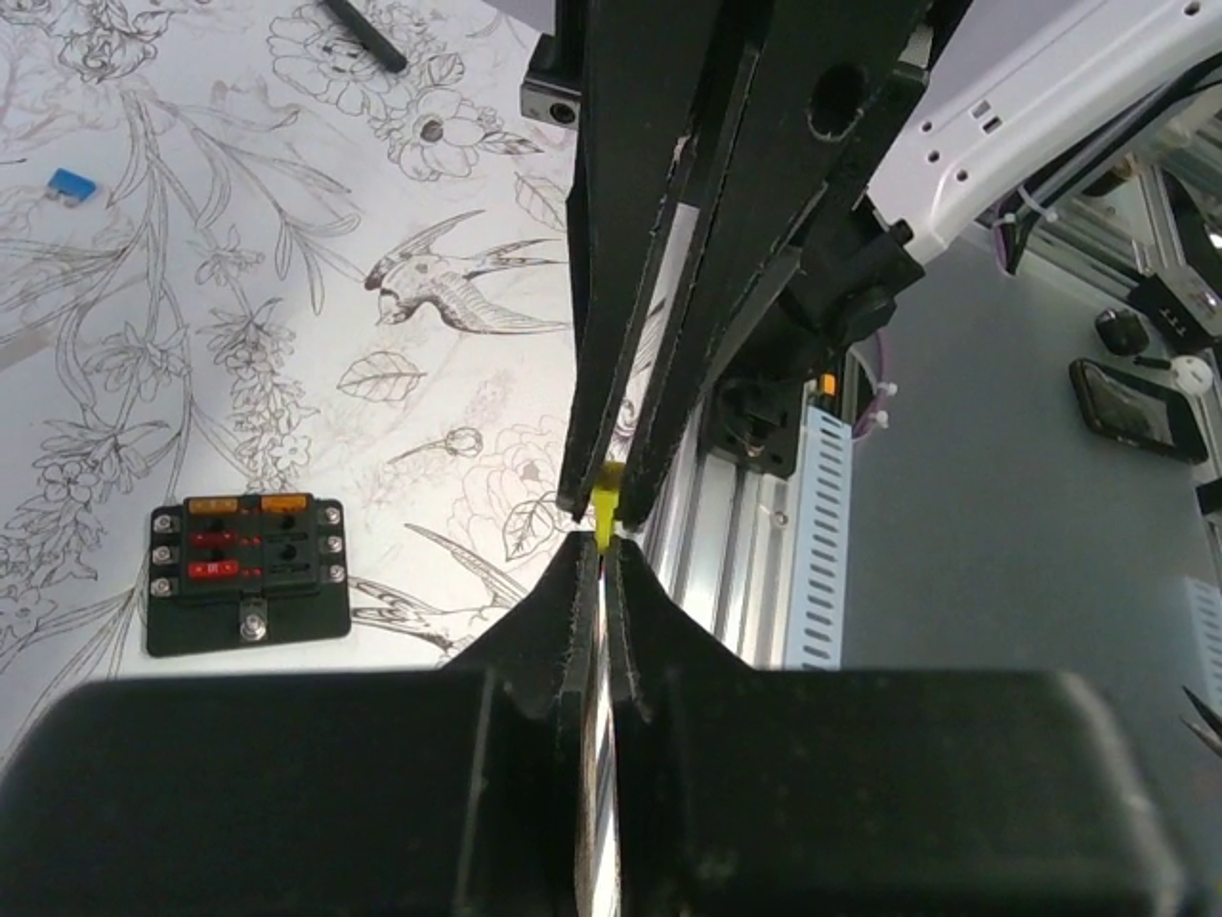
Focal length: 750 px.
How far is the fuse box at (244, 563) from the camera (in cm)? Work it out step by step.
Physical span ≈ 6.9 cm
Opposite edges: (240, 496), (249, 647)
Span in pixels = √((249 − 240)² + (647 − 496)²) = 151 px
Distance from the camera = focal length × physical span ÷ span in pixels = 750 × 6.9 ÷ 151 = 34.3 cm
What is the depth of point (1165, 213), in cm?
90.1
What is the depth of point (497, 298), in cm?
48.0
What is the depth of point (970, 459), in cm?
58.1
